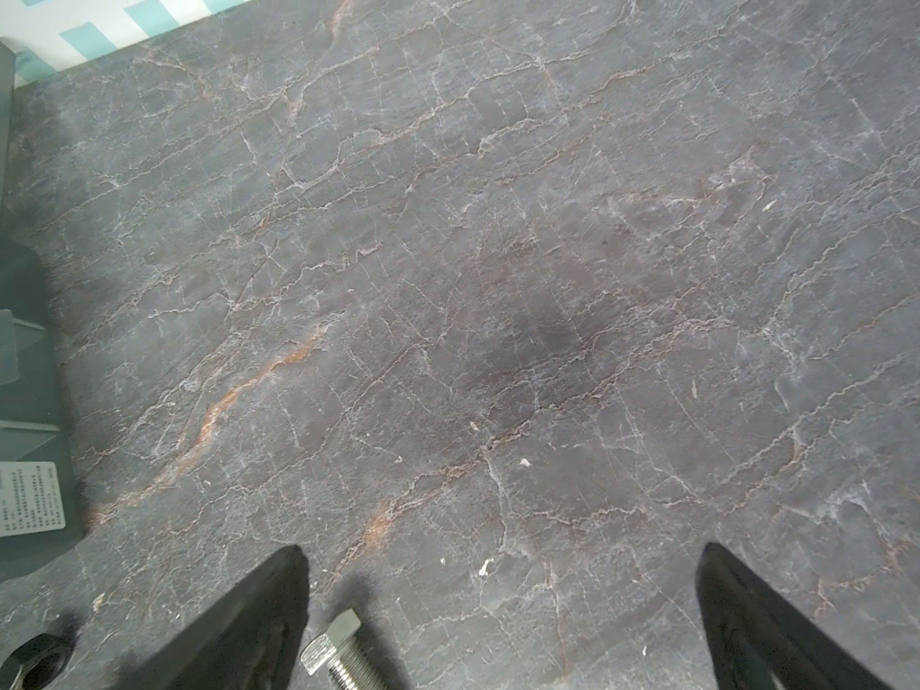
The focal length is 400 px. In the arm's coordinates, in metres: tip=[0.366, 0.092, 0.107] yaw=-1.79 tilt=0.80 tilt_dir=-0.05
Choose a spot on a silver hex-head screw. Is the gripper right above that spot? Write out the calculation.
Silver hex-head screw: pixel (342, 666)
Where the gripper would land: (533, 530)
Error right in the picture: about -0.080 m
Error up in the picture: about -0.050 m
Picture right, in the arm's axes = (cos(yaw), sin(yaw)) = (cos(-1.79), sin(-1.79)) = (-0.217, -0.976)
Picture up, in the arm's axes = (-sin(yaw), cos(yaw)) = (0.976, -0.217)
Move = error right * picture right + error up * picture up = -0.080 * (-0.217, -0.976) + (-0.050) * (0.976, -0.217) = (-0.031, 0.089) m
Target = tip + move = (0.366, 0.092) + (-0.031, 0.089) = (0.335, 0.181) m
Length of the move = sqrt((-0.031)^2 + 0.089^2) = 0.094 m
Lined up (within 0.02 m)? 0.094 >= 0.02, so no
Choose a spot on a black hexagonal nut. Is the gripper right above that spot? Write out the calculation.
Black hexagonal nut: pixel (33, 662)
Where the gripper would land: (533, 530)
Error right in the picture: about -0.231 m
Error up in the picture: about -0.054 m
Picture right, in the arm's axes = (cos(yaw), sin(yaw)) = (cos(-1.79), sin(-1.79)) = (-0.217, -0.976)
Picture up, in the arm's axes = (-sin(yaw), cos(yaw)) = (0.976, -0.217)
Move = error right * picture right + error up * picture up = -0.231 * (-0.217, -0.976) + (-0.054) * (0.976, -0.217) = (-0.003, 0.237) m
Target = tip + move = (0.366, 0.092) + (-0.003, 0.237) = (0.363, 0.329) m
Length of the move = sqrt((-0.003)^2 + 0.237^2) = 0.237 m
Lined up (within 0.02 m)? 0.237 >= 0.02, so no
